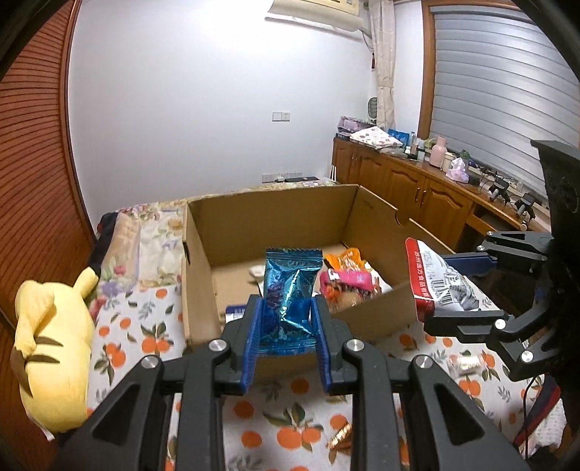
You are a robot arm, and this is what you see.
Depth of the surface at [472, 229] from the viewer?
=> 1110 mm
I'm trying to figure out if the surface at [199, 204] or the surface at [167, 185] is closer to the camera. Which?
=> The surface at [199, 204]
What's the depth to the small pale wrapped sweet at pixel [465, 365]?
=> 211 mm
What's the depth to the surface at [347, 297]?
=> 296 mm
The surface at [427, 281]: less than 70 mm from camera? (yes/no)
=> No
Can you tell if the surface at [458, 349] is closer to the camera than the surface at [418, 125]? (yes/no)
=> Yes
